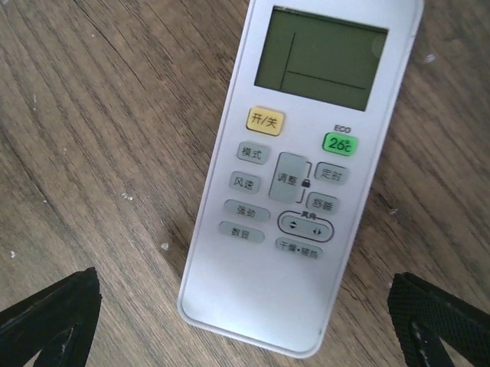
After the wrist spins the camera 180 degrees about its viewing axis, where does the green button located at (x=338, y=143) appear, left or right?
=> left
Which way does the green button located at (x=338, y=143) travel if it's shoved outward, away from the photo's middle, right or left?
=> right
